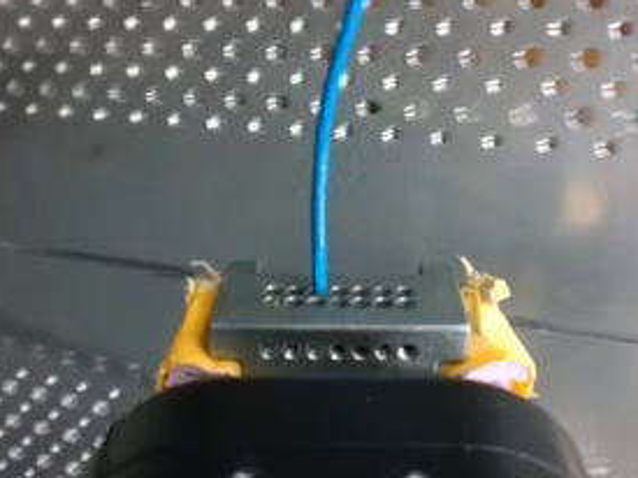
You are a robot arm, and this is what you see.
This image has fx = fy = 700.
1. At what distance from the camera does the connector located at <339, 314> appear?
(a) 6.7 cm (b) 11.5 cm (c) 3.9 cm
(b)
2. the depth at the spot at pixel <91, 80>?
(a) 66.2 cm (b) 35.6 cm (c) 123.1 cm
(b)
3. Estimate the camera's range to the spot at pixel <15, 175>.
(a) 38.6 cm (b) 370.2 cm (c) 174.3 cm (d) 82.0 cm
(a)
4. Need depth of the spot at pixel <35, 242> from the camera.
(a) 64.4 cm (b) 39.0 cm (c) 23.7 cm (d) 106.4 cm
(b)
